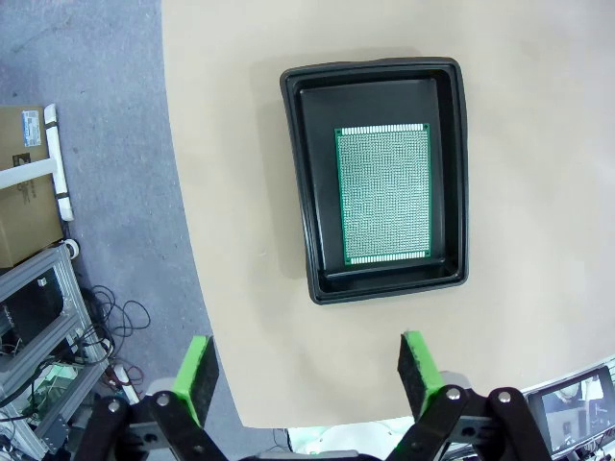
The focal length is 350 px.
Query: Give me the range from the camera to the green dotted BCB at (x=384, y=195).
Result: Roughly 28.9cm.
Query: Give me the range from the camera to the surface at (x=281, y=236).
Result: Roughly 30.5cm.
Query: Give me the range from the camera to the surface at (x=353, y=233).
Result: Roughly 30.0cm.
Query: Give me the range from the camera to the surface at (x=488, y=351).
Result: Roughly 34.4cm.
